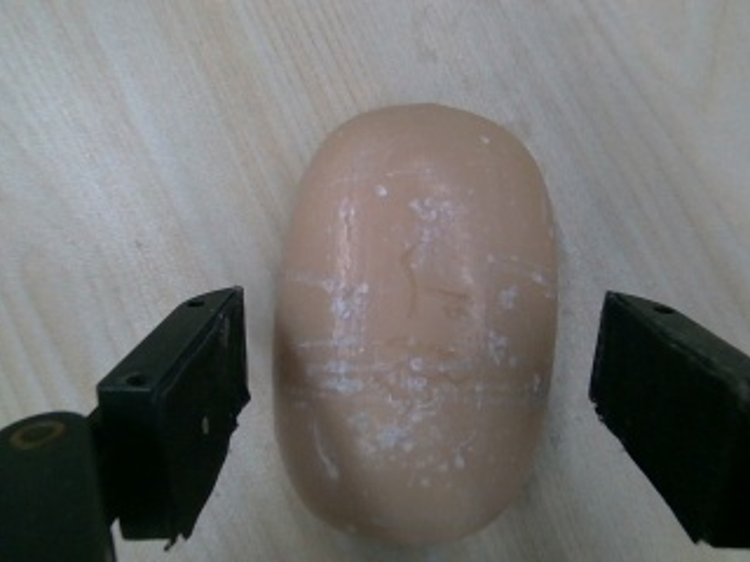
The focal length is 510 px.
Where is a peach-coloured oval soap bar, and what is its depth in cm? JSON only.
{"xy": [416, 300], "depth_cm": 9.9}
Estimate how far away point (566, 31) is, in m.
0.125
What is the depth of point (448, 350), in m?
0.099
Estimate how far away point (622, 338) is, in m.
0.087
